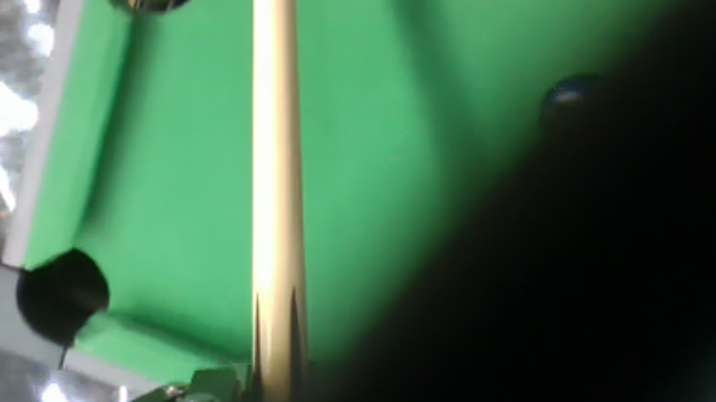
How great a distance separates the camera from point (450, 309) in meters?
0.340

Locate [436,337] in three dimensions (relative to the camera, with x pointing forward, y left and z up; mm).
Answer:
(338, -30, -53)

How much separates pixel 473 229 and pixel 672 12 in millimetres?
107

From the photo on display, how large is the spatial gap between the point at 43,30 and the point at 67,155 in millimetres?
90

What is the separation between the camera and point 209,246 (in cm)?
34.9

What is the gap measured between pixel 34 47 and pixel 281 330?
0.908 feet

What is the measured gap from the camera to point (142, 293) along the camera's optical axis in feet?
1.178

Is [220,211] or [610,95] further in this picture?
[220,211]

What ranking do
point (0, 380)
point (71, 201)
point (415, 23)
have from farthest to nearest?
point (0, 380), point (71, 201), point (415, 23)

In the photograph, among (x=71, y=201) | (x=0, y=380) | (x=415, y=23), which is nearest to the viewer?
(x=415, y=23)

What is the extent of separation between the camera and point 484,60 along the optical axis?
315mm

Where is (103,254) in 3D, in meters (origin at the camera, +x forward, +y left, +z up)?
(0.355, 0.109, -0.023)

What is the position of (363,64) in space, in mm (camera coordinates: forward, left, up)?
(320, -2, 52)

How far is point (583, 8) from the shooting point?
0.306 metres

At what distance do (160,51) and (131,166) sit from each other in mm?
50

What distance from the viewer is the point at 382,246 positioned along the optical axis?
342mm

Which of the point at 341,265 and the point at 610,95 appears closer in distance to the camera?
the point at 610,95

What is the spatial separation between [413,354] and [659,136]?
0.126 meters

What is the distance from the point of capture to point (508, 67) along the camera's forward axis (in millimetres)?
315

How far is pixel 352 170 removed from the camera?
0.333 m

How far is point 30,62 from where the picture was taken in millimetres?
387

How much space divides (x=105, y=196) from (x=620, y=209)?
0.208m
